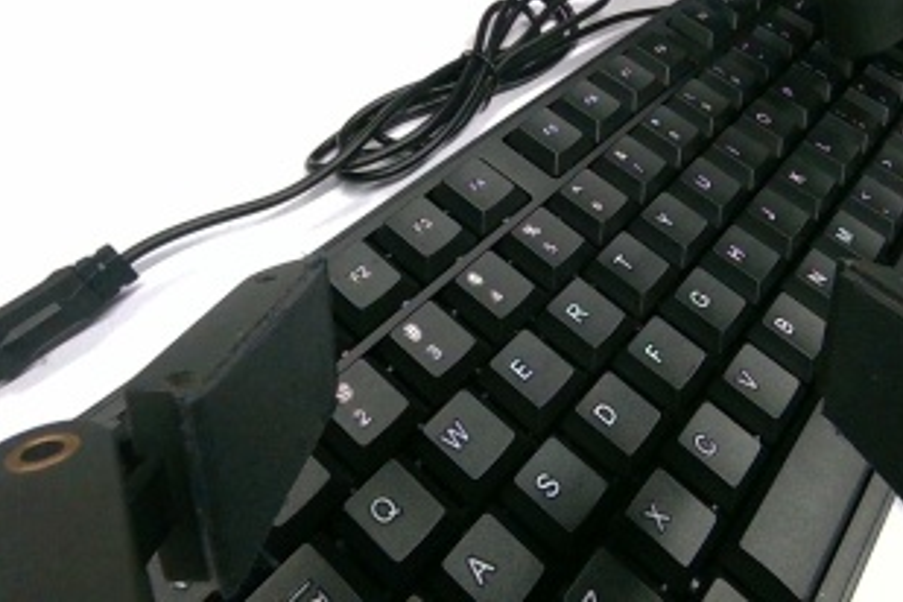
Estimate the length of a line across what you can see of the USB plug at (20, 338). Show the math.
Physical size ~ 1.3 cm
Opposite edges: (0, 308), (34, 359)
Size in pixels = sqrt((34 - 0)**2 + (359 - 308)**2) = 61 px
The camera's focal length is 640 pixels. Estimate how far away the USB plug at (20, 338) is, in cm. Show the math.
Distance = focal length * physical size / size in pixels = 640 * 1.3 / 61 = 13.6 cm
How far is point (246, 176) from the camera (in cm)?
17.8
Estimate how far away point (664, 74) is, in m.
0.198
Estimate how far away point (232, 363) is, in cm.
6.4
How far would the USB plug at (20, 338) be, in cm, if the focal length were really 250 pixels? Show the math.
Distance = focal length * physical size / size in pixels = 250 * 1.3 / 61 = 5.3 cm
